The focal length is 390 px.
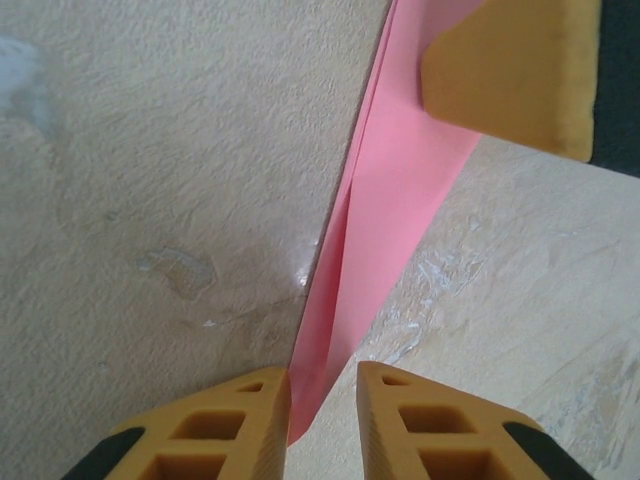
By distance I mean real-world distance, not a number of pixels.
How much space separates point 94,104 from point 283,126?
1.33 inches

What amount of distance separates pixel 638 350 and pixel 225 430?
0.748 feet

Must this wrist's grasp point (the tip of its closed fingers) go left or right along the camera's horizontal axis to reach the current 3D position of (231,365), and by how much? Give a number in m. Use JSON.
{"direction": "left", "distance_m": 0.020}

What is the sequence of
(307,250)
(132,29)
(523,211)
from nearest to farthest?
(132,29) → (307,250) → (523,211)

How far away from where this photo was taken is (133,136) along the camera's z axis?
0.067 meters

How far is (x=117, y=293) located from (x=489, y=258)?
105 millimetres

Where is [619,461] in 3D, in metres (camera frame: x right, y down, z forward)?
(0.177, 0.131, 0.226)

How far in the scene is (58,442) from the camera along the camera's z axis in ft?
0.236

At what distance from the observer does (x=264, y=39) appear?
73mm

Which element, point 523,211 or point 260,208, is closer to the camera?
point 260,208

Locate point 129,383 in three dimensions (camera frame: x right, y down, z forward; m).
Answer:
(-0.037, 0.029, 0.076)

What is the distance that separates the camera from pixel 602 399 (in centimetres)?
19.4

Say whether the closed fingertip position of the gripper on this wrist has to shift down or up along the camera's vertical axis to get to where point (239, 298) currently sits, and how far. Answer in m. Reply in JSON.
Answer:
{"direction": "up", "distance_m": 0.021}

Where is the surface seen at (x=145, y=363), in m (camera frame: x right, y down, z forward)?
(-0.034, 0.025, 0.077)

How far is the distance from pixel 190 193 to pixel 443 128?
0.065m

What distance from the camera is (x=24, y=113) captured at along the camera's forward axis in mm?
59

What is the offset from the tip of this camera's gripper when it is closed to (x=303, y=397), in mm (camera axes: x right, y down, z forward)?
(-4, 6, 4)

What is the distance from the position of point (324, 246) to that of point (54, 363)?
0.057 meters

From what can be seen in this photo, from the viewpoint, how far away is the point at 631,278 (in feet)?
0.584

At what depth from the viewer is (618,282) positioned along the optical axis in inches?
6.78

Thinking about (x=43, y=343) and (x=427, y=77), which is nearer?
(x=43, y=343)

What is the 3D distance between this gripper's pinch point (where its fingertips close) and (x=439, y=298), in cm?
4.5

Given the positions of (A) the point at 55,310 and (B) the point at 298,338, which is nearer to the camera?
(A) the point at 55,310

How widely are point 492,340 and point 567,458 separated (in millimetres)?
84

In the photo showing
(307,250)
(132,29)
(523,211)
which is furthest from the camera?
(523,211)

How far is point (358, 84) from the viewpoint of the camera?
8.6 centimetres

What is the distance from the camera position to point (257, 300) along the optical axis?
0.281ft
